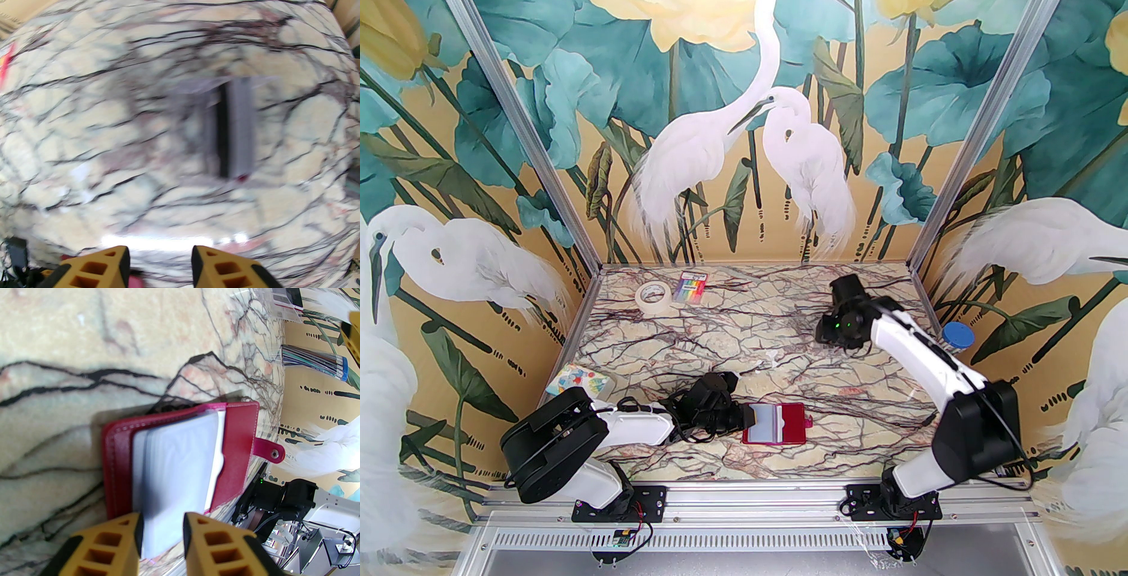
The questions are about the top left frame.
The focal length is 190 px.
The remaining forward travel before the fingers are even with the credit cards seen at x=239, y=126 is 78 millimetres.
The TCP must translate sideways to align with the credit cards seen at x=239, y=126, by 61 millimetres to the right.
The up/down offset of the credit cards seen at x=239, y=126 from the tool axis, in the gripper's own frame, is 32 millimetres up.
